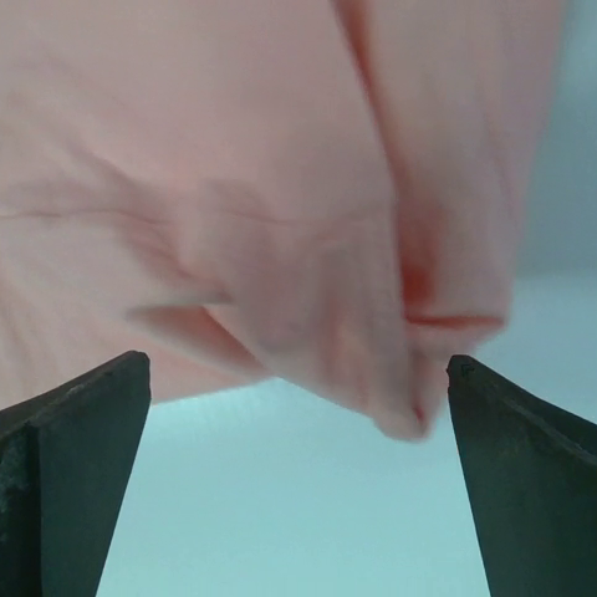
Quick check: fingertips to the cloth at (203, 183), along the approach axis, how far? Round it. About 2 inches, forward only.
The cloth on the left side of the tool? Yes.
